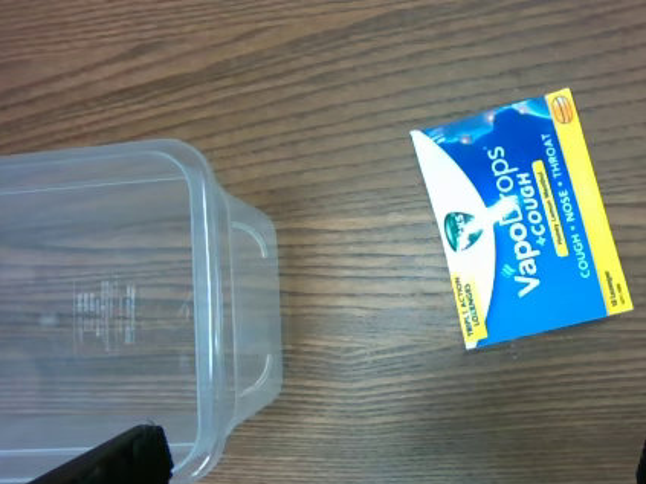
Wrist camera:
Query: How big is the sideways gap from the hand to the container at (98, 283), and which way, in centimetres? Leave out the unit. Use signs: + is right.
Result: -18.3
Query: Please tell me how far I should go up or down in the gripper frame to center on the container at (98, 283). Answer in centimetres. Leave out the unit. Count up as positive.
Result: -5.9
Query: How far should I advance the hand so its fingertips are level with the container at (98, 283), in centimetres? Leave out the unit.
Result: 19.7
